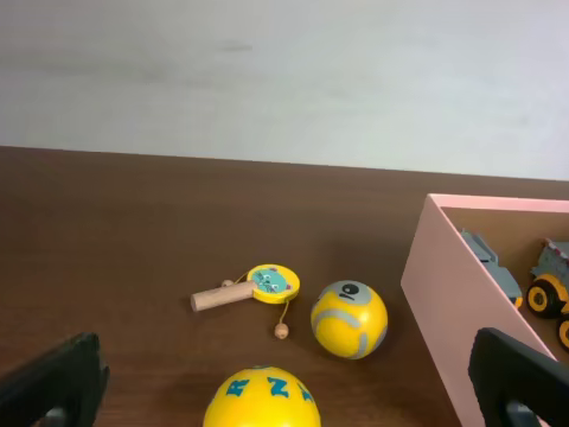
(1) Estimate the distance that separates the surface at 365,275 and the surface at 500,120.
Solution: Approx. 39.6 cm
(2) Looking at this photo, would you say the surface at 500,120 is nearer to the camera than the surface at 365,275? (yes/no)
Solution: No
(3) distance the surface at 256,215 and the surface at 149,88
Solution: Approx. 25.4 cm
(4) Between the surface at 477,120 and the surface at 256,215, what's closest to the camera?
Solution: The surface at 256,215
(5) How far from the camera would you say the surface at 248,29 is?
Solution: Approx. 52.3 cm
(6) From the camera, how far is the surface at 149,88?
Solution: Approx. 55.5 cm
